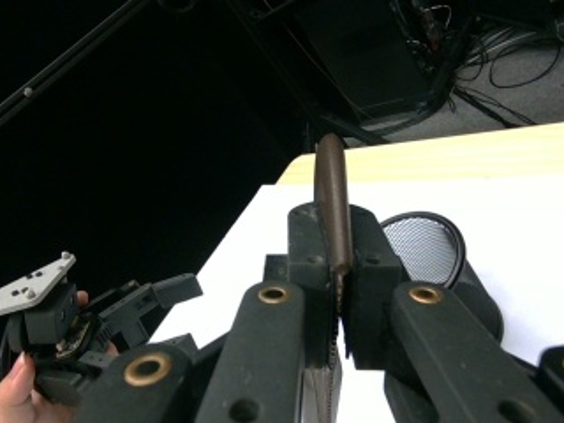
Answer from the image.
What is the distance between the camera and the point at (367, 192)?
499 mm
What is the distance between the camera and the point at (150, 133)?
1288 mm
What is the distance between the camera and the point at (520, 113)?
1342 mm
